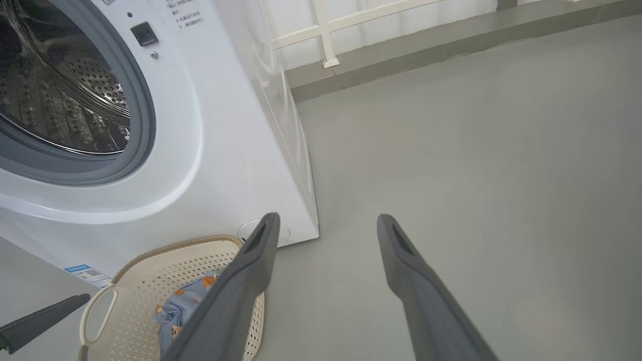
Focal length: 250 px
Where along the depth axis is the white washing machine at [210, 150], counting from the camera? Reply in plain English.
Roughly 36.4 centimetres.
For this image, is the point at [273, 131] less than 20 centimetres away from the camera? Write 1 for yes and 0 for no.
0
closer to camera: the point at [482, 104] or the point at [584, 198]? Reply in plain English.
The point at [584, 198] is nearer the lens.
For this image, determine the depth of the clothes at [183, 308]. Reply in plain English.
I'd estimate 45.0 centimetres.
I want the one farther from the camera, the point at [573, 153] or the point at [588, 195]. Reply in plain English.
My answer is the point at [573, 153].
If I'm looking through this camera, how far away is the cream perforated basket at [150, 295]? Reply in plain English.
I'd estimate 50.1 centimetres.
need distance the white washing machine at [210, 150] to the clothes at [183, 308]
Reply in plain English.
They're about 30.4 centimetres apart.
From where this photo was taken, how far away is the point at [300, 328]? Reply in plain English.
Looks like 44.4 centimetres.
